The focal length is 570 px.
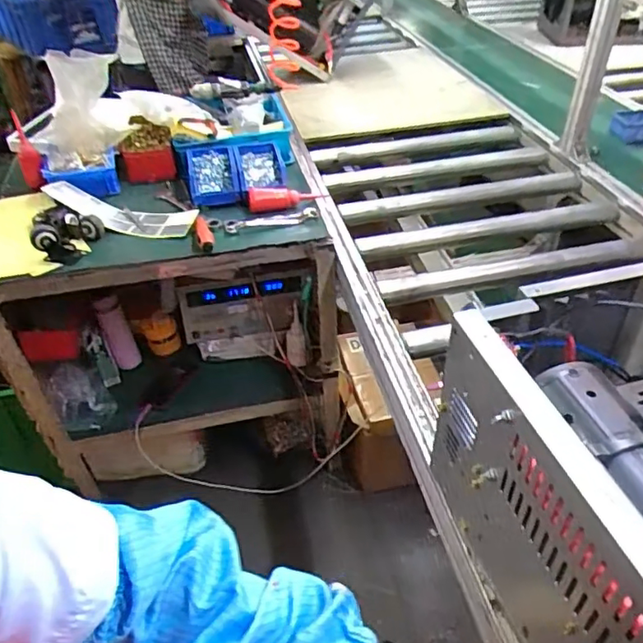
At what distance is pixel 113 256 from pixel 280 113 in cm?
55.4

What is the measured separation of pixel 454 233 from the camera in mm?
1167

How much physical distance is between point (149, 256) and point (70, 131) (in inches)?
15.43

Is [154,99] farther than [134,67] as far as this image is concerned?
No

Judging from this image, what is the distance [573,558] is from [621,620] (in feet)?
0.171

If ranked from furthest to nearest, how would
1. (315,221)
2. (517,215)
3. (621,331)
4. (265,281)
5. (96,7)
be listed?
(96,7) → (265,281) → (517,215) → (315,221) → (621,331)

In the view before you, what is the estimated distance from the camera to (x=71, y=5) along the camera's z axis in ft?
5.477

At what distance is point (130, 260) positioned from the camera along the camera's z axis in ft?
3.392

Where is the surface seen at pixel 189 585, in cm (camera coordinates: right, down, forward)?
(-7.8, 15.6, 33.9)

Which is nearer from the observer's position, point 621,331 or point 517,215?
point 621,331

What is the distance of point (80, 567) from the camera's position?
0.290m

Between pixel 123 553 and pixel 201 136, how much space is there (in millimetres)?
1056

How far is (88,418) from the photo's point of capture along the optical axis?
1.298 metres

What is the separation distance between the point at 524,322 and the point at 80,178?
0.950 m

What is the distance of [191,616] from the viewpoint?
1.089ft

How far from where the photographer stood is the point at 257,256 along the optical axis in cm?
106.6

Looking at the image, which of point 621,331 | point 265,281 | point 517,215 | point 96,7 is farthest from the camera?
point 96,7

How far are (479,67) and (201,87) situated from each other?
2.873 ft

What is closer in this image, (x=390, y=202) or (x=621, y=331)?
(x=621, y=331)

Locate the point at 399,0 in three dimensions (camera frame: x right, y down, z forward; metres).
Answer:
(0.339, -1.399, 2.504)

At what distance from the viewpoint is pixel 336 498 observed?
158.3 centimetres

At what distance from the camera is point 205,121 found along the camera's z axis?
1263mm

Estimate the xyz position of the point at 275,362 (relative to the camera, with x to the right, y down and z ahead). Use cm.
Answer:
(-11.6, 10.1, 143.2)
